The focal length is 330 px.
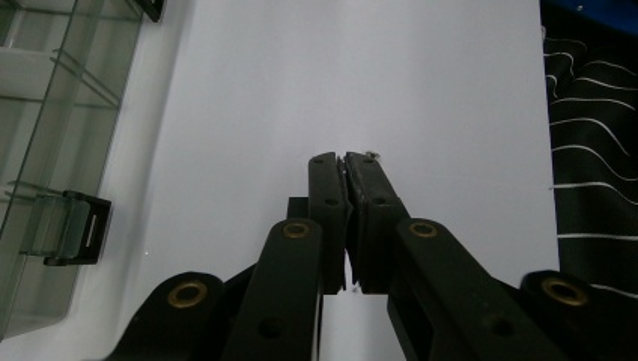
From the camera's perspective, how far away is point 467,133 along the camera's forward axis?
15.8 centimetres

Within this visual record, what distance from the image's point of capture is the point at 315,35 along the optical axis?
0.549ft

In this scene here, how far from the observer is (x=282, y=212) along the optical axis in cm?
14.6

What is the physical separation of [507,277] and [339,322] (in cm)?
7.7

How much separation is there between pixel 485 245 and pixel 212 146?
13.2 cm

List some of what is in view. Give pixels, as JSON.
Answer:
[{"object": "small screw", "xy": [372, 155]}]

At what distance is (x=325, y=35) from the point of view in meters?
0.168

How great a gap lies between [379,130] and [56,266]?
0.144m

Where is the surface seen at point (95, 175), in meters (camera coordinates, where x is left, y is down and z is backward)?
(0.096, -0.002, -0.140)

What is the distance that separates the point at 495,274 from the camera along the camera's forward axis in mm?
144

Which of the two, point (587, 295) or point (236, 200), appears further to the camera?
point (236, 200)

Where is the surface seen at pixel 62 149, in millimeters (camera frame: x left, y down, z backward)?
(95, -11, -119)

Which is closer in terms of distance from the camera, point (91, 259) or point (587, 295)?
point (587, 295)

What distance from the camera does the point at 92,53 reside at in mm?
130

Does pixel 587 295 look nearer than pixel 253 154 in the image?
Yes

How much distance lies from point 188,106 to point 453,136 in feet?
0.421

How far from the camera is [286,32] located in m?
0.167

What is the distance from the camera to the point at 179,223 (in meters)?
0.144
